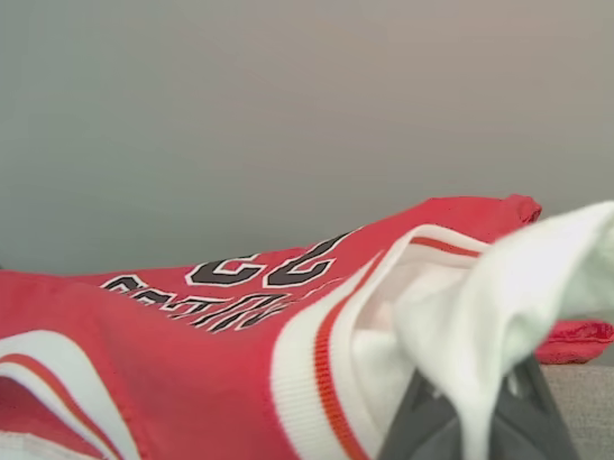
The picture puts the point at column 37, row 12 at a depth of 419 mm.
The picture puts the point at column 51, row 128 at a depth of 495 mm.
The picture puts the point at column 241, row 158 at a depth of 446 mm.
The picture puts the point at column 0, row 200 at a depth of 593 mm.
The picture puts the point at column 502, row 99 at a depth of 331 mm.
